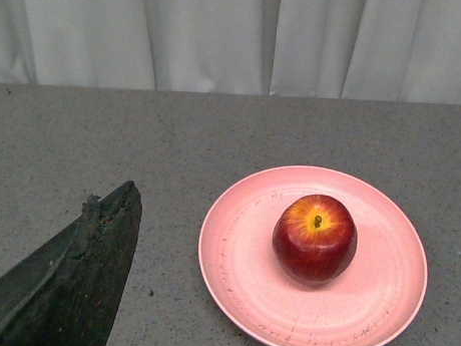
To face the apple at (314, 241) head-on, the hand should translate 3 cm right and 20 cm down.
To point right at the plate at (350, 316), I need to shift 7 cm right and 27 cm down.
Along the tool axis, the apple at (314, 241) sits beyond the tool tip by 17 cm.
